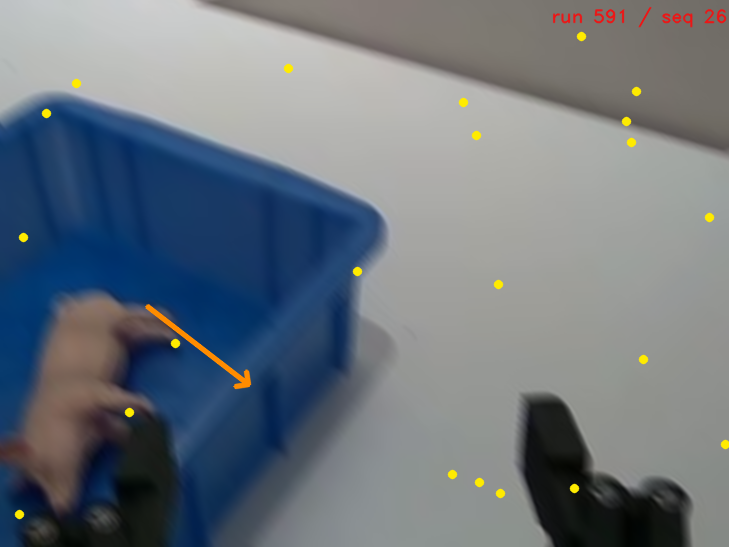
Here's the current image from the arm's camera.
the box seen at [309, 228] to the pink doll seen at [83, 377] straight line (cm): 10.3
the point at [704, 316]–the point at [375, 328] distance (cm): 15.0
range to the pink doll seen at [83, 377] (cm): 31.1
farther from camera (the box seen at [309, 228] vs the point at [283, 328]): box seen at [309, 228]
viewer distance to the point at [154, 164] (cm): 35.7
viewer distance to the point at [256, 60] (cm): 54.5
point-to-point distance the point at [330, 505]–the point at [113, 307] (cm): 11.7
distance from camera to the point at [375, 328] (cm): 37.3
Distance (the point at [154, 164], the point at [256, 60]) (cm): 21.1
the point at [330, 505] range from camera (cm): 30.8
